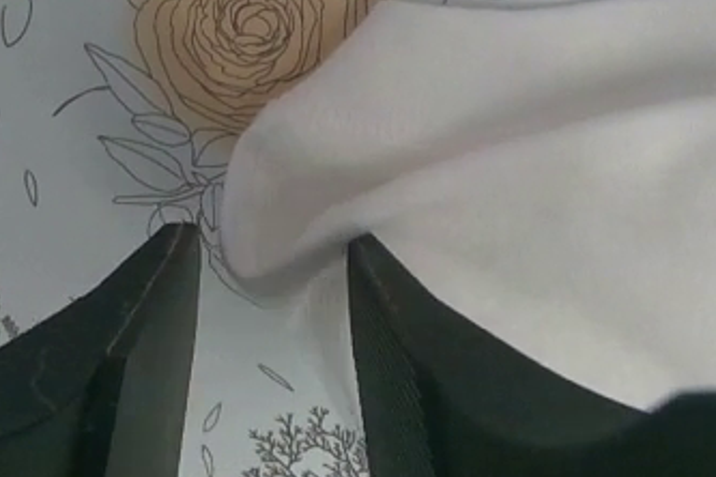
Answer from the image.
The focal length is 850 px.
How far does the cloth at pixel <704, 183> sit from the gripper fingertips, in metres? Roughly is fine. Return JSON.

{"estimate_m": 0.08}

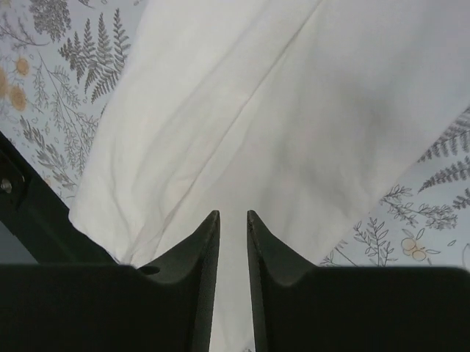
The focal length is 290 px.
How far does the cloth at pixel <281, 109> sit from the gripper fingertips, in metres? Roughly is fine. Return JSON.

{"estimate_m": 0.10}

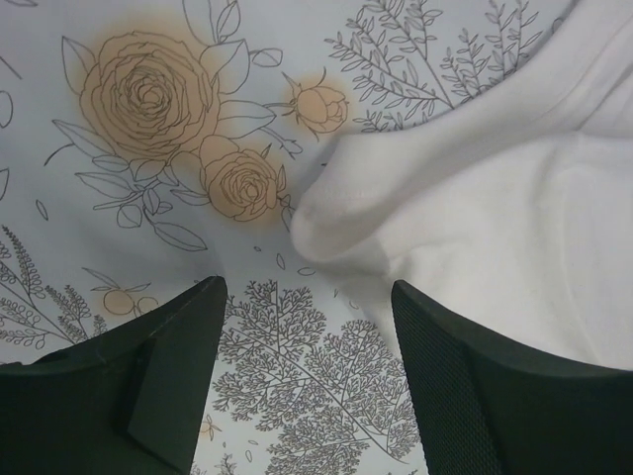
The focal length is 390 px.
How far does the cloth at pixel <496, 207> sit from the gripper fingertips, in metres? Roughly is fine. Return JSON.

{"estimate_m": 0.08}

